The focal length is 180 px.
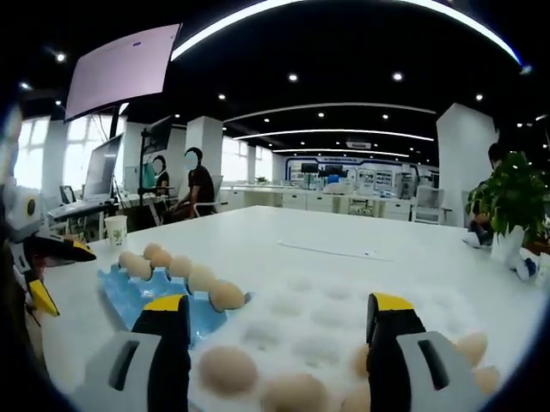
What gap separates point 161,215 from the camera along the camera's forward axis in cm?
197.9

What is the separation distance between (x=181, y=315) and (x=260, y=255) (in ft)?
1.085

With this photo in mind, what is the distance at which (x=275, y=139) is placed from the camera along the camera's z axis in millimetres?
5803

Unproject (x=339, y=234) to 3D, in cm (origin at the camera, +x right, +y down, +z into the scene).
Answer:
(20.3, 7.2, 57.7)

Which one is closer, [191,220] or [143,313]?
[143,313]

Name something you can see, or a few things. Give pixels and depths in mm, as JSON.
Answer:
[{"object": "white tray", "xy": [318, 319], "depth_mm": 159}]

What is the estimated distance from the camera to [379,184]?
17.517 feet

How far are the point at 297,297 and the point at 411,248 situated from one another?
1.417 feet

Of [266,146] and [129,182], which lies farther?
[266,146]

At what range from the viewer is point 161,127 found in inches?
53.55

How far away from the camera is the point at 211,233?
0.556 m

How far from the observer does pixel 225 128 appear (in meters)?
5.062

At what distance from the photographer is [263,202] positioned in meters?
3.754

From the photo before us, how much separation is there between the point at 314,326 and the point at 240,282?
0.170 metres

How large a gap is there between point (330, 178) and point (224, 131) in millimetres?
3958

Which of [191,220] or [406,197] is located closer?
[191,220]

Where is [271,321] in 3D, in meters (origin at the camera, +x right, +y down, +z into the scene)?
(-0.007, 0.107, 0.156)

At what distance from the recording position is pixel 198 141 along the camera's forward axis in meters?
3.877
